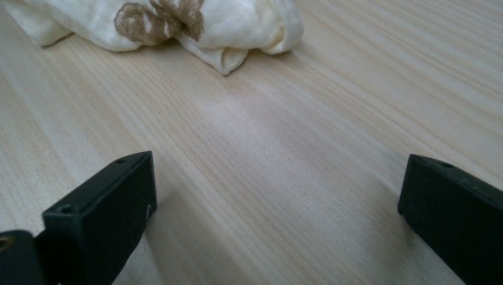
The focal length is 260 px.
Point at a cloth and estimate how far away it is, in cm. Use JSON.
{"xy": [221, 27], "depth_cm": 11.4}
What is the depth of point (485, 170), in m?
0.103
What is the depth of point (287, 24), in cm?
11.5
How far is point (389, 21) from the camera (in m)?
0.145
